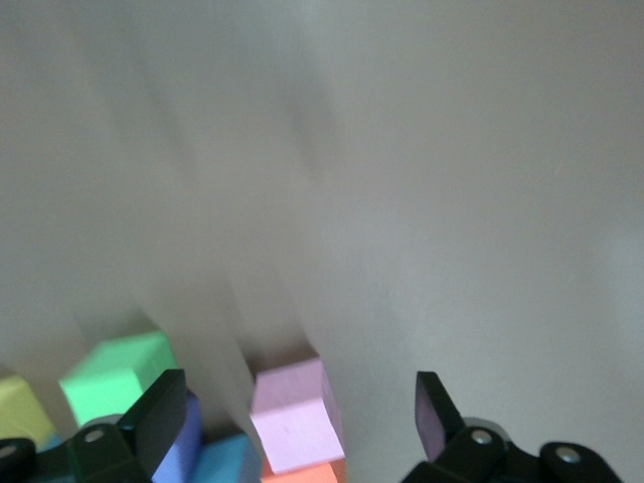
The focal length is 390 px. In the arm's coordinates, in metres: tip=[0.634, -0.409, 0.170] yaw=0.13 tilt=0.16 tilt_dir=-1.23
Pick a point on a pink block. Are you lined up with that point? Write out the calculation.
Pink block: at (294, 413)
Spot straight below the gripper: (305, 267)
Offset right in the picture ≈ -0.011 m
Offset up in the picture ≈ -0.090 m
Picture right, in the arm's axes = (cos(yaw), sin(yaw)) = (cos(0.13), sin(0.13)) = (0.992, 0.130)
Picture up, in the arm's axes = (-sin(yaw), cos(yaw)) = (-0.130, 0.992)
Move = offset right × picture right + offset up × picture up = -0.011 × (0.992, 0.130) + (-0.090) × (-0.130, 0.992) = (0.001, -0.091) m
New position = tip + move = (0.634, -0.409) + (0.001, -0.091) = (0.635, -0.500) m
Distance to move = √(0.001² + (-0.091)²) = 0.091 m
Lined up (within 0.02 m)? 0.091 ≥ 0.02, so no
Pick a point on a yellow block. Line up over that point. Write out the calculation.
Yellow block: at (23, 418)
Spot straight below the gripper: (305, 267)
Offset right in the picture ≈ -0.261 m
Offset up in the picture ≈ -0.133 m
Picture right, in the arm's axes = (cos(yaw), sin(yaw)) = (cos(0.13), sin(0.13)) = (0.992, 0.130)
Picture up, in the arm's axes = (-sin(yaw), cos(yaw)) = (-0.130, 0.992)
Move = offset right × picture right + offset up × picture up = -0.261 × (0.992, 0.130) + (-0.133) × (-0.130, 0.992) = (-0.242, -0.166) m
New position = tip + move = (0.634, -0.409) + (-0.242, -0.166) = (0.392, -0.575) m
Distance to move = √((-0.242)² + (-0.166)²) = 0.293 m
Lined up already (within 0.02 m)? 0.293 ≥ 0.02, so no
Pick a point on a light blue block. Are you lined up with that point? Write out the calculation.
Light blue block: at (231, 460)
Spot straight below the gripper: (305, 267)
Offset right in the picture ≈ -0.074 m
Offset up in the picture ≈ -0.177 m
Picture right, in the arm's axes = (cos(yaw), sin(yaw)) = (cos(0.13), sin(0.13)) = (0.992, 0.130)
Picture up, in the arm's axes = (-sin(yaw), cos(yaw)) = (-0.130, 0.992)
Move = offset right × picture right + offset up × picture up = -0.074 × (0.992, 0.130) + (-0.177) × (-0.130, 0.992) = (-0.050, -0.185) m
New position = tip + move = (0.634, -0.409) + (-0.050, -0.185) = (0.584, -0.594) m
Distance to move = √((-0.050)² + (-0.185)²) = 0.192 m
Lined up (within 0.02 m)? 0.192 ≥ 0.02, so no
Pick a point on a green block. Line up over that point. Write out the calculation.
Green block: at (124, 366)
Spot straight below the gripper: (305, 267)
Offset right in the picture ≈ -0.142 m
Offset up in the picture ≈ -0.060 m
Picture right, in the arm's axes = (cos(yaw), sin(yaw)) = (cos(0.13), sin(0.13)) = (0.992, 0.130)
Picture up, in the arm's axes = (-sin(yaw), cos(yaw)) = (-0.130, 0.992)
Move = offset right × picture right + offset up × picture up = -0.142 × (0.992, 0.130) + (-0.060) × (-0.130, 0.992) = (-0.133, -0.078) m
New position = tip + move = (0.634, -0.409) + (-0.133, -0.078) = (0.501, -0.487) m
Distance to move = √((-0.133)² + (-0.078)²) = 0.154 m
Lined up already (within 0.02 m)? 0.154 ≥ 0.02, so no
